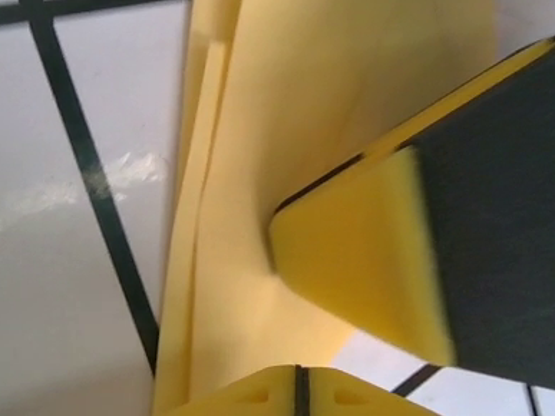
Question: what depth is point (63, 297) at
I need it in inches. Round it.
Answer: about 4 in

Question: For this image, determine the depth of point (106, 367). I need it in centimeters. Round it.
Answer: about 10 cm

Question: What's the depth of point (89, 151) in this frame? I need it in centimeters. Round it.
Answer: about 10 cm

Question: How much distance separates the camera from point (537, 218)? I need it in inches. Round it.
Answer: about 3 in

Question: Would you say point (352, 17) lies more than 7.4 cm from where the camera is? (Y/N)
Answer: Y

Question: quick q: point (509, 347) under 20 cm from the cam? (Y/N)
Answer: Y

